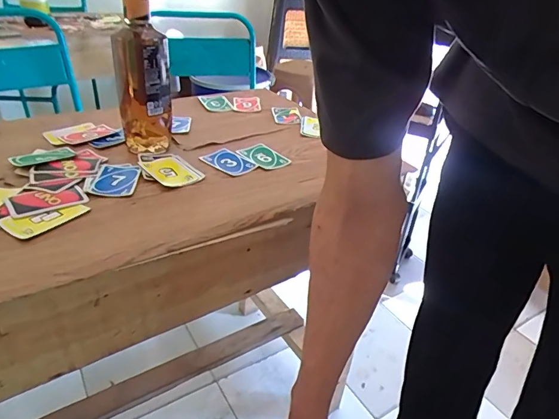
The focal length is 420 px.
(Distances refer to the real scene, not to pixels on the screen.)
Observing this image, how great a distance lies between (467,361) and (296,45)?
2.241 m

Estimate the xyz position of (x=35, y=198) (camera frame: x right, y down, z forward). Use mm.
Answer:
(-305, -14, 520)

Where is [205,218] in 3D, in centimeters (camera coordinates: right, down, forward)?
(-9.2, 1.1, 51.9)

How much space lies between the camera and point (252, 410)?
1.048 metres

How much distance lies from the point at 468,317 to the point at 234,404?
26.74 inches

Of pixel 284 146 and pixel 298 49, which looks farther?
pixel 298 49

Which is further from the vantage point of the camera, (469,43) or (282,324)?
(282,324)

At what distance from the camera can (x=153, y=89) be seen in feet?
2.017

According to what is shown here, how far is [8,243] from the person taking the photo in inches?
17.59

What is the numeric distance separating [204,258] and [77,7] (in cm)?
181.1

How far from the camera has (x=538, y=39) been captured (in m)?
0.236

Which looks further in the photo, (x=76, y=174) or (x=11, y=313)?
(x=76, y=174)

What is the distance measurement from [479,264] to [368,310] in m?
0.278

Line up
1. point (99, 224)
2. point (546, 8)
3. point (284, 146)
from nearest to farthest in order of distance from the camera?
1. point (546, 8)
2. point (99, 224)
3. point (284, 146)

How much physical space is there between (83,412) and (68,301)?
20.35 inches

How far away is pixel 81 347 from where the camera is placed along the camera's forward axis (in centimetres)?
47.3

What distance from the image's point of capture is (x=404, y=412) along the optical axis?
2.497ft

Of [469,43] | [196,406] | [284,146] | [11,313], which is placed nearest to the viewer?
[469,43]

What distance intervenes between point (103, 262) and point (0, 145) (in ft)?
1.219

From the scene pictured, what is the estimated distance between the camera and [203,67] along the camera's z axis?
1.400 metres

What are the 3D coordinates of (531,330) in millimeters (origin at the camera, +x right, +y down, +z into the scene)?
(380, 182, 629)

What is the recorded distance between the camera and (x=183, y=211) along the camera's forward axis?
52.6 cm

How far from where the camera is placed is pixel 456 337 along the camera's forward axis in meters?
0.642
